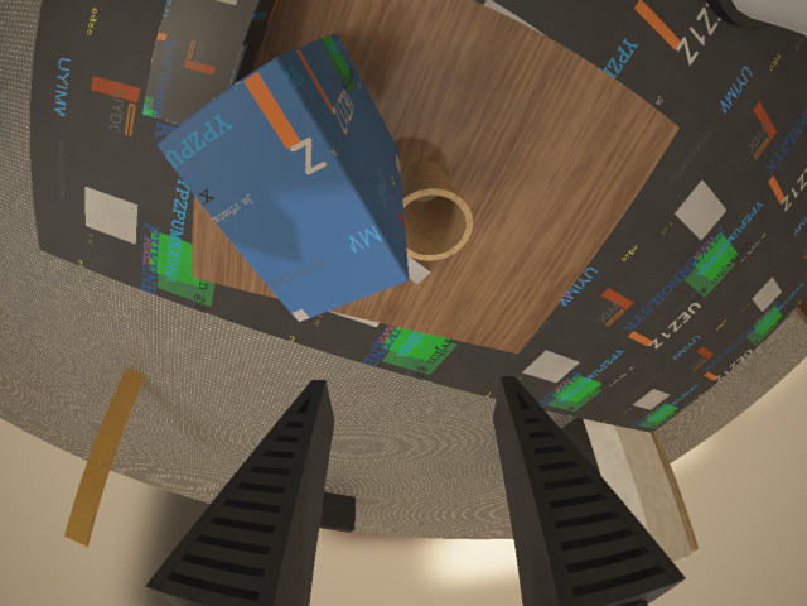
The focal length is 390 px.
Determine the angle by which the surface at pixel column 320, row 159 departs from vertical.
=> about 90 deg
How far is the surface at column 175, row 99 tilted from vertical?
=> about 90 deg
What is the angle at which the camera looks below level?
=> about 48 deg
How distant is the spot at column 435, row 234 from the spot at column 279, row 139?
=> about 16.3 cm
